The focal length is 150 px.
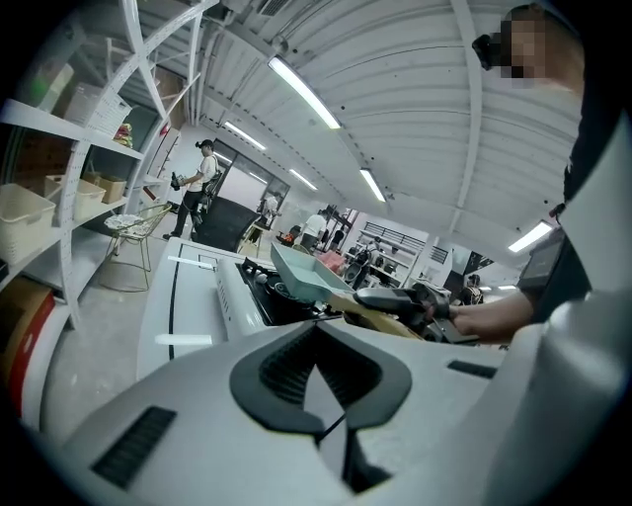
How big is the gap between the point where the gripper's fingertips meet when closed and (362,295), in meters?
0.092

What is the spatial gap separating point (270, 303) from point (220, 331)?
10.6 cm

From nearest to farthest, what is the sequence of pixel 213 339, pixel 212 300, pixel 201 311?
pixel 213 339 < pixel 201 311 < pixel 212 300

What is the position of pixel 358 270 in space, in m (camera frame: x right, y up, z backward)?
(0.968, -0.413, -3.247)

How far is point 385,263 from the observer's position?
3.637 metres

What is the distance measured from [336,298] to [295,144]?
4118 millimetres

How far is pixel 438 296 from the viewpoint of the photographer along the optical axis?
0.173m

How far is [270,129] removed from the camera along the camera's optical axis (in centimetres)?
289.6

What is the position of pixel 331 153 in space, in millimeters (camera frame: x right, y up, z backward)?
(356, 2231, -3023)

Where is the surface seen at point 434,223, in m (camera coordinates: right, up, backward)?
(3.176, 0.747, -3.324)

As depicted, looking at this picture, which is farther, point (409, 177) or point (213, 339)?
point (409, 177)

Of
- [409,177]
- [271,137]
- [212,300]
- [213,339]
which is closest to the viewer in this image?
[213,339]

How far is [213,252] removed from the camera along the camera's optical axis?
1.683ft

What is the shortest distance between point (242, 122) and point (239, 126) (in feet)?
0.675

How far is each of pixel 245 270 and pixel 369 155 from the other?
122.18 inches

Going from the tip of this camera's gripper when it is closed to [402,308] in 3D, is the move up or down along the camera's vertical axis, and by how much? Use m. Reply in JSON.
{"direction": "down", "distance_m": 0.023}

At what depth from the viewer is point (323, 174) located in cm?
432.4

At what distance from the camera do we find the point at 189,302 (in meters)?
0.237

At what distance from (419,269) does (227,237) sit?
4.036 m

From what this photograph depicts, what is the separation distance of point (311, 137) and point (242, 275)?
11.339 ft

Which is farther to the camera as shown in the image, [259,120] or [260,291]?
[259,120]

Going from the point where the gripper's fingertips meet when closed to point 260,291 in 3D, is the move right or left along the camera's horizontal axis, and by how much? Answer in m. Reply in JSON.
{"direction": "left", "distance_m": 0.119}

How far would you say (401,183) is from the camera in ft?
9.111

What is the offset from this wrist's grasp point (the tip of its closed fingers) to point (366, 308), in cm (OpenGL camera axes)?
(5.9, -2.1, -7.3)

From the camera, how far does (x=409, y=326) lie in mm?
175

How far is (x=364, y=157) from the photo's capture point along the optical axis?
8.563 feet

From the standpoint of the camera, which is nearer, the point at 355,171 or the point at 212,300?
the point at 212,300
